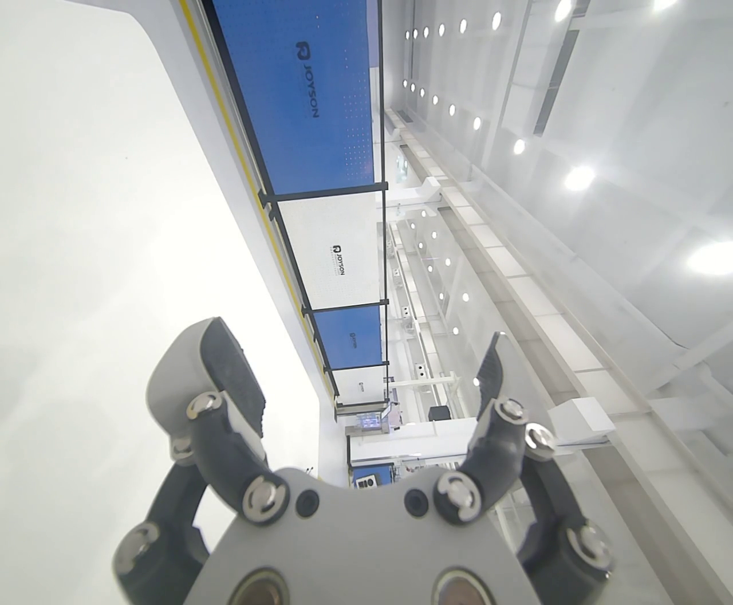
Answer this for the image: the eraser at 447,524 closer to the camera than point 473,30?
I can't spot any eraser.
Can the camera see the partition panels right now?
Yes.
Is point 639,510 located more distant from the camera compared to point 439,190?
No.
